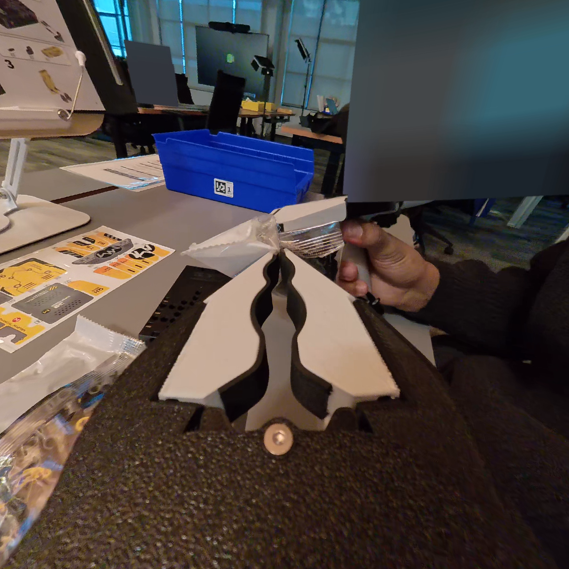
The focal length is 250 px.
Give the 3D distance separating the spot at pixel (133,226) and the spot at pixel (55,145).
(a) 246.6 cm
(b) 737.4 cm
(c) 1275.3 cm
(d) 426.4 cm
(d)
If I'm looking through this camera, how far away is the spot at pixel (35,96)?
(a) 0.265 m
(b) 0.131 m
(a)
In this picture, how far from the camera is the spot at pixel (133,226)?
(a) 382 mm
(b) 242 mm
(a)
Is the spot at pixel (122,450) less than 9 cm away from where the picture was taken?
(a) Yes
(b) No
(a)
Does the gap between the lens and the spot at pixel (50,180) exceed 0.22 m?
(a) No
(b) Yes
(b)
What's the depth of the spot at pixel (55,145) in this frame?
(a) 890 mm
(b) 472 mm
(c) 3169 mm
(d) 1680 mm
(c)
